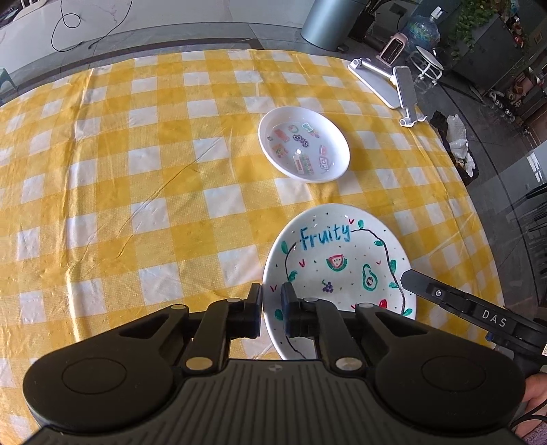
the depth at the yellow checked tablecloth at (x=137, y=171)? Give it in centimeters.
19.2 cm

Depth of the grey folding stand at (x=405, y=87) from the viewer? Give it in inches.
12.0 in

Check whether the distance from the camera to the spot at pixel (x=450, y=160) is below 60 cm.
yes

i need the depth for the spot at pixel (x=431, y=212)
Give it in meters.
0.276 m

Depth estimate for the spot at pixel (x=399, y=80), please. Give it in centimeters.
29.3 cm

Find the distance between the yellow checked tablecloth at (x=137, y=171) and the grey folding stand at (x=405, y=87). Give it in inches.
14.7 in

